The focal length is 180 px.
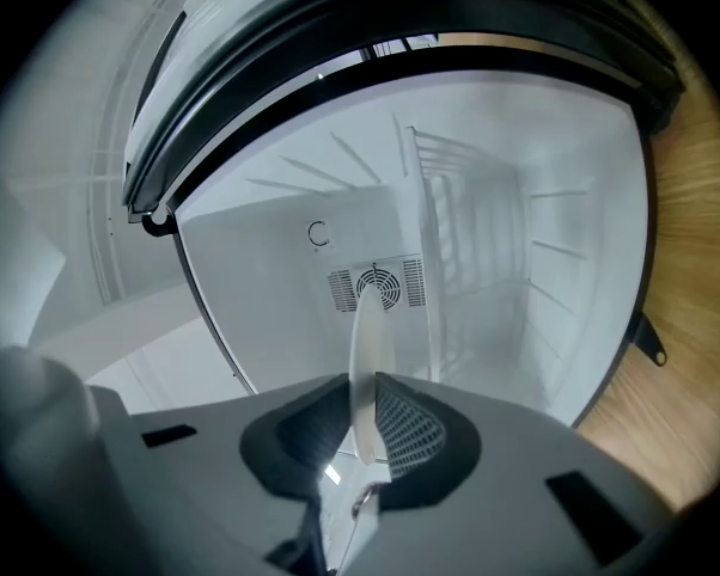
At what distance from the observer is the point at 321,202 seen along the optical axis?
10.82 inches

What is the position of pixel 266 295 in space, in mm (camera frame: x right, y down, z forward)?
(-139, 11, 250)

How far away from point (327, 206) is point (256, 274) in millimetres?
160

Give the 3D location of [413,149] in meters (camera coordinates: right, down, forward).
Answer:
(0.036, -0.094, 0.103)

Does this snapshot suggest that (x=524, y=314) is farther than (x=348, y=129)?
Yes

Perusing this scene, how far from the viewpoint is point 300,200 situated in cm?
22.9

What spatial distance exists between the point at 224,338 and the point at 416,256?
30.0cm

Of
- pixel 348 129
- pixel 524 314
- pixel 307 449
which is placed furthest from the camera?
pixel 524 314

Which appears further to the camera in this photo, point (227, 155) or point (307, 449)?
point (227, 155)

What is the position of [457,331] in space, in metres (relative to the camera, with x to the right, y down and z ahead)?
(0.187, 0.084, 0.317)

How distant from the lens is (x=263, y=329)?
239 millimetres

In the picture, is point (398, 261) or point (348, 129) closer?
point (348, 129)

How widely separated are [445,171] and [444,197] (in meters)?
0.04

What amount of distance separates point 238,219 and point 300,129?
0.549 feet

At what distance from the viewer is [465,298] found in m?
0.29

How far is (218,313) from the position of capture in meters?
0.18

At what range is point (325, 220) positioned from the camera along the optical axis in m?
0.31

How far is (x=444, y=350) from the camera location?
337mm

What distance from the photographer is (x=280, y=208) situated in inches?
9.39

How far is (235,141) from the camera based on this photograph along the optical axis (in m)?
0.09

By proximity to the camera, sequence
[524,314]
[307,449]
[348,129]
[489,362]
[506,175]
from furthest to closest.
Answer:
[489,362]
[524,314]
[506,175]
[348,129]
[307,449]

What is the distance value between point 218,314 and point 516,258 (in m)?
0.43

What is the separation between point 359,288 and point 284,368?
18.9 centimetres
